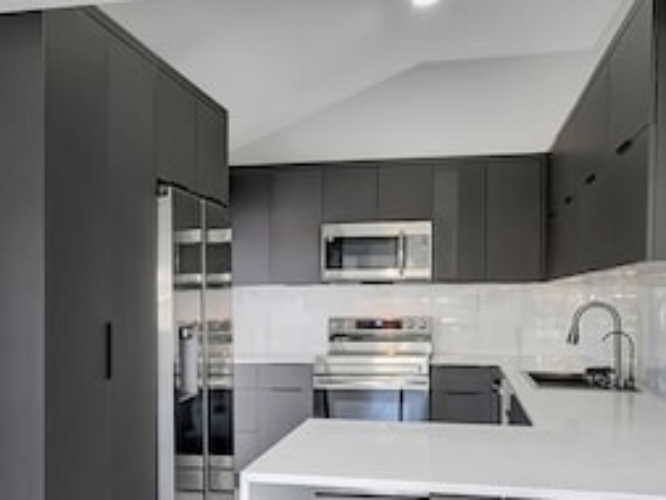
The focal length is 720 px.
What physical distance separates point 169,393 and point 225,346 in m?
0.61

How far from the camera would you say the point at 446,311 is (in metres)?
5.12

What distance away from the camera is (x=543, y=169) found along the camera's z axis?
16.1 ft

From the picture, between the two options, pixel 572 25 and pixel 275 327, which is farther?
pixel 275 327

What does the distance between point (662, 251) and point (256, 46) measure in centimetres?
197

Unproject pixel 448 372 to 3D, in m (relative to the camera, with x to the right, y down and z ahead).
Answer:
(0.74, 0.80, 4.71)

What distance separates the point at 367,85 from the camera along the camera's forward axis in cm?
457

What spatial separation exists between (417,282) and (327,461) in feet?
11.1

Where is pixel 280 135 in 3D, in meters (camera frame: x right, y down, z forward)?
(-0.39, -0.81, 5.20)

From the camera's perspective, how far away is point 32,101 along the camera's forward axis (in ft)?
6.87

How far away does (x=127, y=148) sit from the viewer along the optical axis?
263 cm

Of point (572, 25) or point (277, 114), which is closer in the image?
point (572, 25)

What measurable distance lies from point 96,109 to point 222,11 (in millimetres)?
711

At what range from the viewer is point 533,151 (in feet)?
16.4

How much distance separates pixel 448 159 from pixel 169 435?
2925mm

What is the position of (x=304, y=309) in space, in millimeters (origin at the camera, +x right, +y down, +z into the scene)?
(-225, 444, 5296)

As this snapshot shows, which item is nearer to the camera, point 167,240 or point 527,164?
point 167,240

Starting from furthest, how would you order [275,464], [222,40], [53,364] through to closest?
[222,40], [53,364], [275,464]

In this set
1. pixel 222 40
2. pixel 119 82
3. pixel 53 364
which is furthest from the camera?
pixel 222 40

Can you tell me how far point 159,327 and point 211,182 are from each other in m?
0.90

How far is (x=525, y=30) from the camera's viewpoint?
373 centimetres

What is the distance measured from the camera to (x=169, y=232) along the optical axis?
9.53ft

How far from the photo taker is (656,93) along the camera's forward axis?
2076 millimetres
